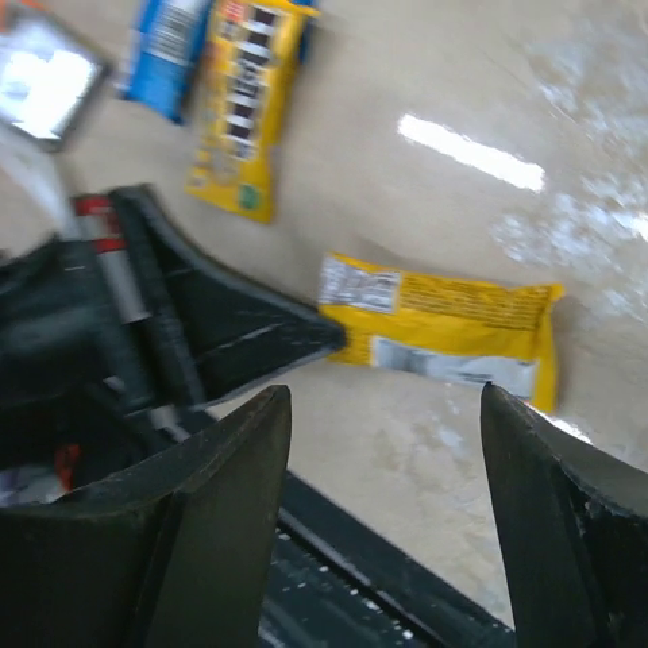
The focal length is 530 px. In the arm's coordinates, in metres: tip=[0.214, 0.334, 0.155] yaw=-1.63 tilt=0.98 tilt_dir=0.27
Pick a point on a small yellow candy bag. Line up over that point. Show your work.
Small yellow candy bag: pixel (446, 330)
Where the gripper would land: (490, 375)
Error right in the picture ≈ -0.018 m
Error up in the picture ≈ 0.021 m
Picture right, in the arm's axes = (cos(yaw), sin(yaw)) = (cos(-1.63), sin(-1.63)) = (-0.059, -0.998)
Picture up, in the arm's axes = (-sin(yaw), cos(yaw)) = (0.998, -0.059)
Move = error right * picture right + error up * picture up = -0.018 * (-0.059, -0.998) + 0.021 * (0.998, -0.059) = (0.022, 0.017) m
Goal = tip + move = (0.214, 0.334) + (0.022, 0.017) = (0.236, 0.351) m
Distance to move = sqrt(0.022^2 + 0.017^2) = 0.028 m
Lined up to begin with (within 0.02 m)? 0.028 >= 0.02, so no
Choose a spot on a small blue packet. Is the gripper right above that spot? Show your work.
Small blue packet: pixel (164, 60)
Where the gripper would land: (490, 375)
Error right in the picture ≈ -0.198 m
Error up in the picture ≈ 0.190 m
Picture right, in the arm's axes = (cos(yaw), sin(yaw)) = (cos(-1.63), sin(-1.63)) = (-0.059, -0.998)
Picture up, in the arm's axes = (-sin(yaw), cos(yaw)) = (0.998, -0.059)
Move = error right * picture right + error up * picture up = -0.198 * (-0.059, -0.998) + 0.190 * (0.998, -0.059) = (0.201, 0.186) m
Goal = tip + move = (0.214, 0.334) + (0.201, 0.186) = (0.415, 0.520) m
Distance to move = sqrt(0.201^2 + 0.186^2) = 0.274 m
Lined up (within 0.02 m)? 0.274 >= 0.02, so no
